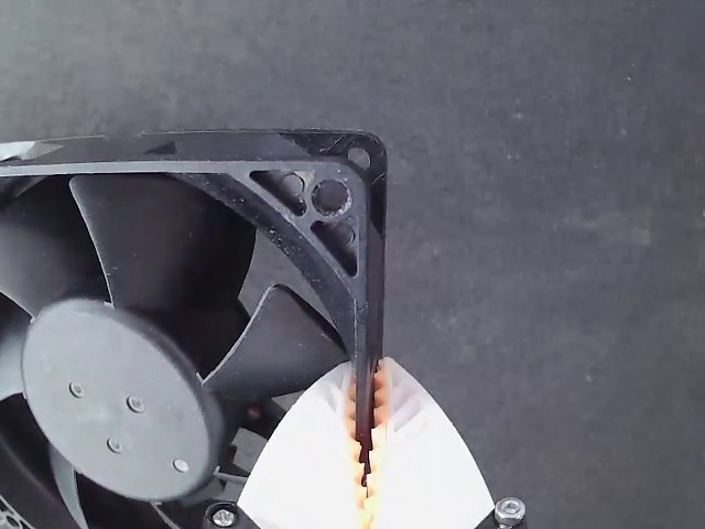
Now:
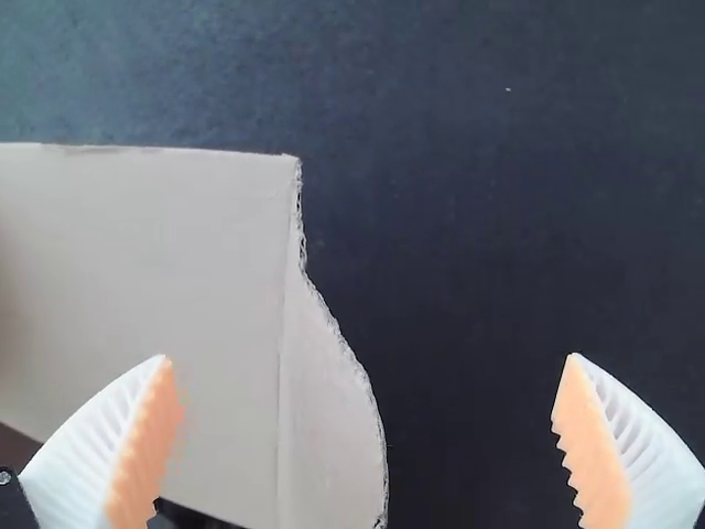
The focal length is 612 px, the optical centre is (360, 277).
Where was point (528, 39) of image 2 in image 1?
out of view
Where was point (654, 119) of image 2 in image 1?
out of view
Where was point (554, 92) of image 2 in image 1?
out of view
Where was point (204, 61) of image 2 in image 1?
out of view
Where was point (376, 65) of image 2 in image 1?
out of view
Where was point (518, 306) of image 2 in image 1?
[115, 89]
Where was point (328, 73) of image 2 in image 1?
out of view
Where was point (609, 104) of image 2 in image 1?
out of view
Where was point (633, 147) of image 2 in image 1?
out of view
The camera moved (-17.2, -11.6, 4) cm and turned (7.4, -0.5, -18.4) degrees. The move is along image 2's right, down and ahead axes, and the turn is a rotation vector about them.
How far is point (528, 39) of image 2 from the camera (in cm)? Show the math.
Same point in image 1: out of view, so can't triangulate
Depth ≈ 28.9 cm
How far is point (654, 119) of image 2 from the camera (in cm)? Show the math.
Same point in image 1: out of view, so can't triangulate
Depth ≈ 26.7 cm
